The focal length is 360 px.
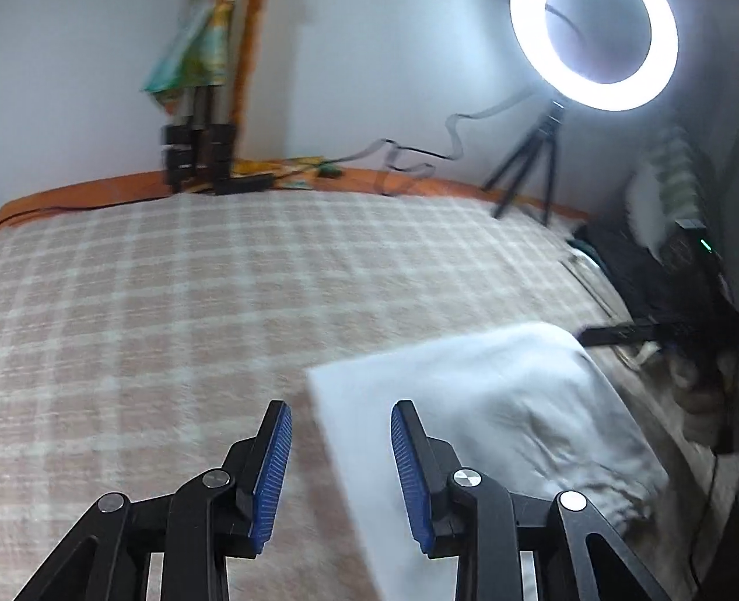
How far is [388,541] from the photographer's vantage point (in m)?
0.143

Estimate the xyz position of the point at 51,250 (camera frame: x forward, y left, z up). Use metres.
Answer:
(0.220, 0.277, 0.050)

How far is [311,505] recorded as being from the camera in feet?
0.505

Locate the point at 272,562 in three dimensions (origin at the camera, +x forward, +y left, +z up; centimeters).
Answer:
(12.7, 4.2, -11.9)

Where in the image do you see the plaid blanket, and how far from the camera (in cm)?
[144, 339], 19.3 cm

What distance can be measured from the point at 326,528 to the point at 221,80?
0.357 meters

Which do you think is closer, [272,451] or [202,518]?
[202,518]

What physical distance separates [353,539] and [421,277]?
0.222m

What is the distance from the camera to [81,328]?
18.1cm

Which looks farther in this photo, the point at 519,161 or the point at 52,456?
the point at 519,161

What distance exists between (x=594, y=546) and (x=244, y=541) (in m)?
0.075

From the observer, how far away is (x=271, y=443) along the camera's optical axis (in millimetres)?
89

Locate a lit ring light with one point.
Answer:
[592, 29]

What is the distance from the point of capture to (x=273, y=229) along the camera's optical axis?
30.9 cm

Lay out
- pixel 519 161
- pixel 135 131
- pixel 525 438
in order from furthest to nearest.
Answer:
pixel 519 161 > pixel 135 131 > pixel 525 438

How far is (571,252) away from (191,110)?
1.573 ft

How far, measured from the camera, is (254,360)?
8.11 inches

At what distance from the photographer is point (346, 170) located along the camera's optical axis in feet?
1.484

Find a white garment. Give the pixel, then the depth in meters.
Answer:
[494,427], 0.186 meters

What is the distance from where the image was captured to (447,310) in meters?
0.288
